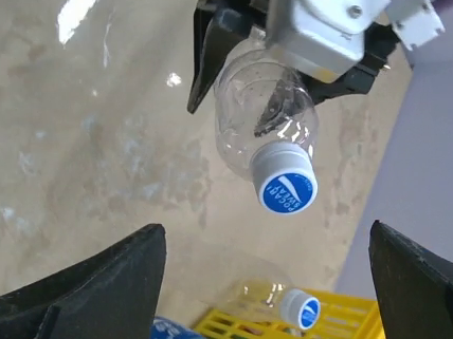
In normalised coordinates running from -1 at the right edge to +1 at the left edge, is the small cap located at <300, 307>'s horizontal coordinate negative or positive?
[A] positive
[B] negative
[B] negative

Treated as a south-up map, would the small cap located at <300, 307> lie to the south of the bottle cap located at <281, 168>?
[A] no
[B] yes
[A] no

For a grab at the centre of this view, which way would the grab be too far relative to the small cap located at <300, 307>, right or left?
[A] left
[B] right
[A] left

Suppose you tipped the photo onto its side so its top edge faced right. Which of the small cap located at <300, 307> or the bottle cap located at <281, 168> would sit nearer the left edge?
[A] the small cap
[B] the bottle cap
[A] the small cap

